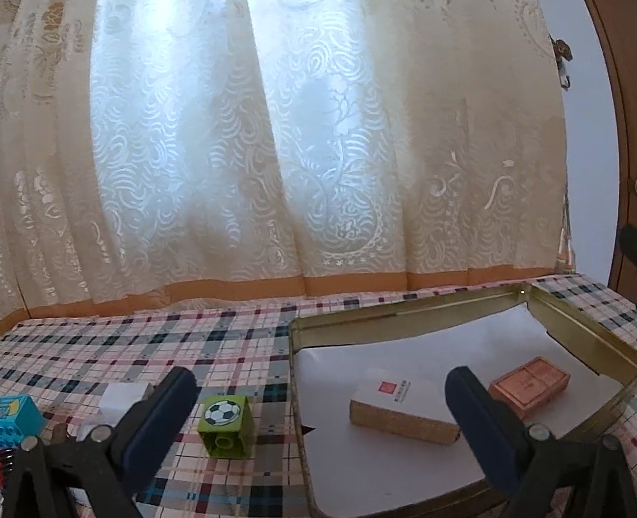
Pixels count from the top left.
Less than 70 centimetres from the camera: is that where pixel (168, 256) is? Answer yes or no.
Yes.
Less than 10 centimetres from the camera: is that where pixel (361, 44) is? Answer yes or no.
No.
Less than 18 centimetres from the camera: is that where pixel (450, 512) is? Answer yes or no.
Yes.
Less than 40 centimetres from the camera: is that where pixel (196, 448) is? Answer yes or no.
Yes.
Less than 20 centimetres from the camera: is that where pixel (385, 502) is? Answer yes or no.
Yes.
